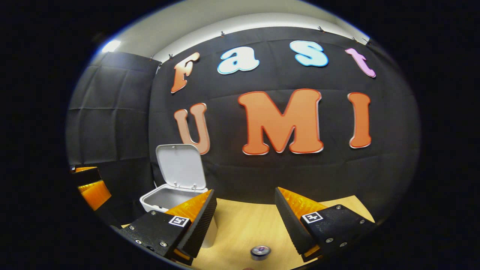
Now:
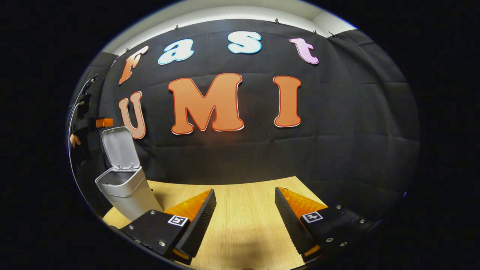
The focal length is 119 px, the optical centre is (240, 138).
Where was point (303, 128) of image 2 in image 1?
[371, 148]
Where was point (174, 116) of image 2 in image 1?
[247, 135]
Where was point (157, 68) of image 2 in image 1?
[218, 78]
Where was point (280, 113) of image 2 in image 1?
[355, 133]
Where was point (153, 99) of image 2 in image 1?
[217, 112]
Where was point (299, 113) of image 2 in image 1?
[370, 132]
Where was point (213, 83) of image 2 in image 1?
[292, 99]
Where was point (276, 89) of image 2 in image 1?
[351, 107]
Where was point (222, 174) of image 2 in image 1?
hidden
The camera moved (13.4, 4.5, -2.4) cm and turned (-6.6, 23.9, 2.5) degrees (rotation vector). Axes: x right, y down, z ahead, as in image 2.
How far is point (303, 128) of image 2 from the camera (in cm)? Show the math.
Match in image 1: (371, 148)
Lens distortion: too large to triangulate
Depth by eye ≈ 59.1 cm
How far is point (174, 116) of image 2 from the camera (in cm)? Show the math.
Match in image 1: (247, 135)
Lens distortion: too large to triangulate
Depth by eye ≈ 51.7 cm
